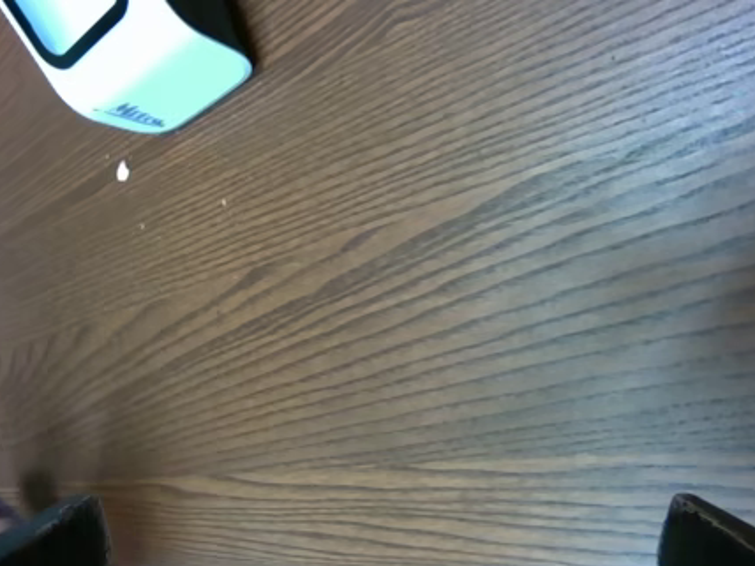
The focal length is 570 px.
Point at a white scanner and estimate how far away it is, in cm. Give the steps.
Position in the image: (142, 60)
Edges: (41, 67), (251, 67)
Size in pixels = 251 - 41 = 210 px
Real size ≈ 10.1 cm
Distance = focal length · real size / size in pixels = 570 · 10.1 / 210 = 27.4 cm
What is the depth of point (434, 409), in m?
0.279
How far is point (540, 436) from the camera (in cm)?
25.4
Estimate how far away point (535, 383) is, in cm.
25.0
